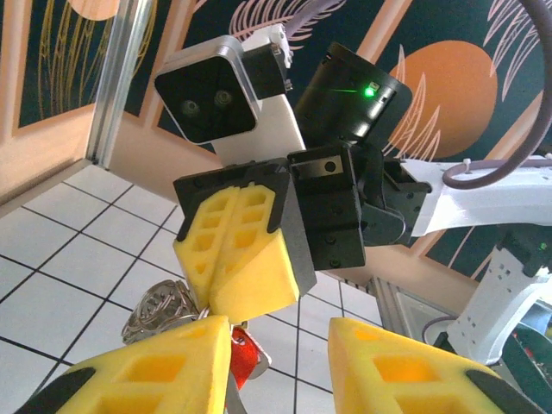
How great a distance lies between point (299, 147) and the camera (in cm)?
19.7

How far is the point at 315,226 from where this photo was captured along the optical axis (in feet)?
0.632

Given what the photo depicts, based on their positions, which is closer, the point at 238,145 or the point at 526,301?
the point at 238,145

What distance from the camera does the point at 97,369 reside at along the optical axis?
0.064 metres

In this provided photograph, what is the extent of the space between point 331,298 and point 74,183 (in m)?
0.556

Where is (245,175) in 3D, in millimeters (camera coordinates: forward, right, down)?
(173, -15, -17)

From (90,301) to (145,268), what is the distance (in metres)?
0.104

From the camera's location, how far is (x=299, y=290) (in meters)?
0.147

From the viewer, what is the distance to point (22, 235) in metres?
0.495

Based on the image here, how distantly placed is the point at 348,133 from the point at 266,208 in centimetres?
12.1

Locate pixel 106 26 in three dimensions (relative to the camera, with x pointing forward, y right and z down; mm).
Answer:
(604, -300, -326)

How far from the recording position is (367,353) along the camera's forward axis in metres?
0.070

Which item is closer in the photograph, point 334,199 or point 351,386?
point 351,386

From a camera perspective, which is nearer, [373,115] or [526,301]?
[373,115]

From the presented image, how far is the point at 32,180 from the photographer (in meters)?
0.595

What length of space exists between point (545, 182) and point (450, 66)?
413 millimetres

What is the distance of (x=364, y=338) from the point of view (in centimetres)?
7.7
